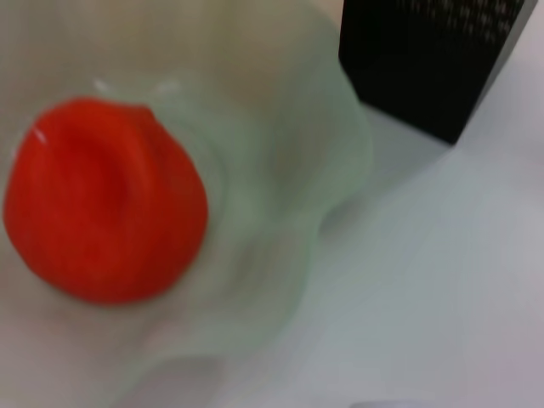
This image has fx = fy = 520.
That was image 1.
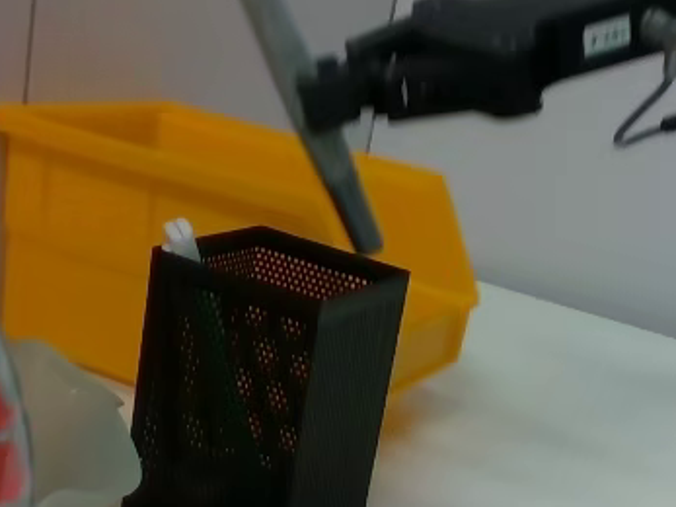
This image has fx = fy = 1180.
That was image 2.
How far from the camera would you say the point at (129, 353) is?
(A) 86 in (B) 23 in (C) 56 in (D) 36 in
(B)
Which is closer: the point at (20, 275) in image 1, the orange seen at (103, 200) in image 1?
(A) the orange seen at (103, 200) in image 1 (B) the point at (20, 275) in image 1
(A)
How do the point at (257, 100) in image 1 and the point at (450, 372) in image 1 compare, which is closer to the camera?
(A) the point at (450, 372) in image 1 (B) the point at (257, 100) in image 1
(A)
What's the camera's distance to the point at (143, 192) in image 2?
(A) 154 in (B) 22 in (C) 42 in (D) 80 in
(B)
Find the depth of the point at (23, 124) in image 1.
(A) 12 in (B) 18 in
(A)
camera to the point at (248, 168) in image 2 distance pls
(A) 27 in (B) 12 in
(A)
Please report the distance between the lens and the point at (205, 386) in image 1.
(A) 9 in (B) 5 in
(A)
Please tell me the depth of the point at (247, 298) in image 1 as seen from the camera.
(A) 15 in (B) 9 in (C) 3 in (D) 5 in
(B)
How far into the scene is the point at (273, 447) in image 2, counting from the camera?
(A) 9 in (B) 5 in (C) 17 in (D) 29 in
(C)
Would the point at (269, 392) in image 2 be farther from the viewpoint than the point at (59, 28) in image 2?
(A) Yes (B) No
(B)
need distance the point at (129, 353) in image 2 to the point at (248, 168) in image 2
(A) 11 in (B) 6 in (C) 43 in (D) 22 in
(B)
